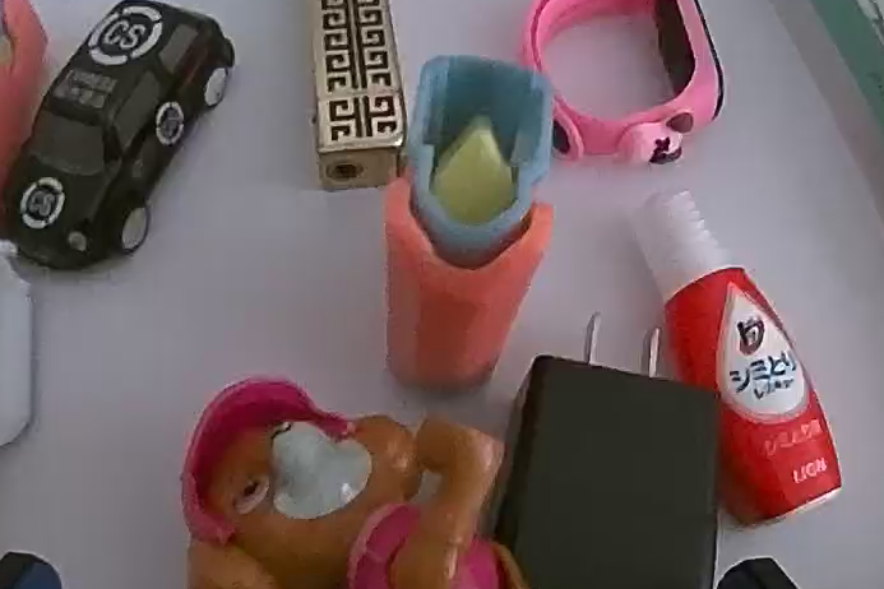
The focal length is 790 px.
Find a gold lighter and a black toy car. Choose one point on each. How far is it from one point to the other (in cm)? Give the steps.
Gold lighter: pixel (356, 46), depth ≈ 18.1 cm
Black toy car: pixel (111, 133), depth ≈ 16.2 cm
Offset across the image ≈ 5.9 cm
Depth offset = 18.1 − 16.2 = 1.9 cm
Straight-line distance = √(offset across the image² + depth offset²) = √(5.9² + 1.9²) = 6.2 cm
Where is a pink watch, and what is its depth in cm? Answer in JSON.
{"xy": [635, 46], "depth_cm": 20.1}
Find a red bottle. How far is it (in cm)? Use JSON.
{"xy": [751, 390], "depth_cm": 14.4}
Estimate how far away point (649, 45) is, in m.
0.201
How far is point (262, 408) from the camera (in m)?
0.133
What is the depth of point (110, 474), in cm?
15.9
